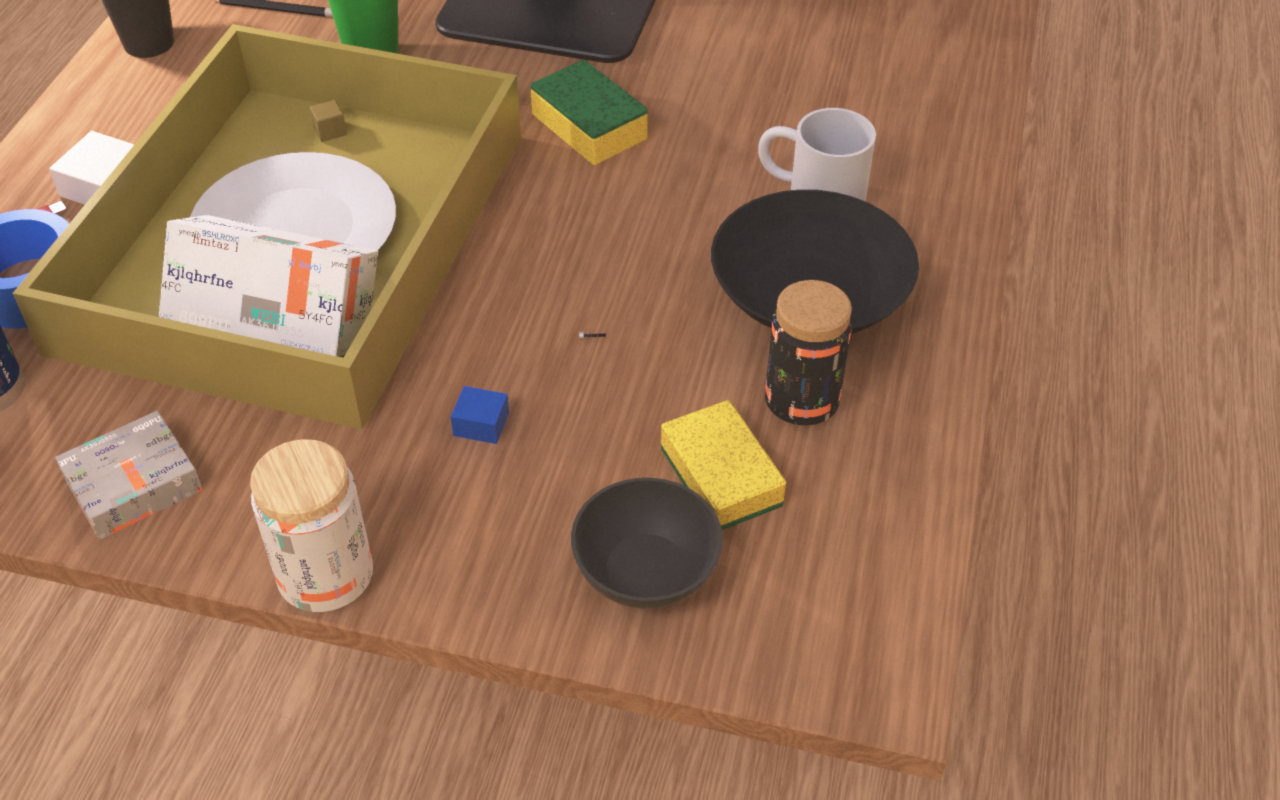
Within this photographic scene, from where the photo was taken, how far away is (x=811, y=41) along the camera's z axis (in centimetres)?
157.7

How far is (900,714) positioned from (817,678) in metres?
0.06

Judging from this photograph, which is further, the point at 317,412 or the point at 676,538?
the point at 317,412

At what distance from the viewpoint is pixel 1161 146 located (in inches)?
108.23

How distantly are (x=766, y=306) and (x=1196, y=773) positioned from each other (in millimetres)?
1023

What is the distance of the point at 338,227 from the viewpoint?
1.36 meters

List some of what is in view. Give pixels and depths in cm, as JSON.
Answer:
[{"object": "jar", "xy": [311, 525], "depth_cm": 101.3}, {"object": "bowl", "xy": [646, 542], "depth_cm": 113.1}]

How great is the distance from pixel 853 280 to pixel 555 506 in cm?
36.3

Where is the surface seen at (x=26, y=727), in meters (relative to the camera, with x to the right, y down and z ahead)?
(-0.809, 0.432, 1.933)

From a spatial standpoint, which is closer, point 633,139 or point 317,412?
point 317,412

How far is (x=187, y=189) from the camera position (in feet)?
4.61

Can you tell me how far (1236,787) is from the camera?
188.5 centimetres

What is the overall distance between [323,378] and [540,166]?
1.218ft

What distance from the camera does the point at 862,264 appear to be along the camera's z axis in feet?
4.36

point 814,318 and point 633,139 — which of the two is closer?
point 814,318

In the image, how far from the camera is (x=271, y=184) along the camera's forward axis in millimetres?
1400

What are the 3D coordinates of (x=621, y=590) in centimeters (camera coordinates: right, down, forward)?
(-1.4, 14.3, 110.1)

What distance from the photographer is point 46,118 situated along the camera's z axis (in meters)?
1.48
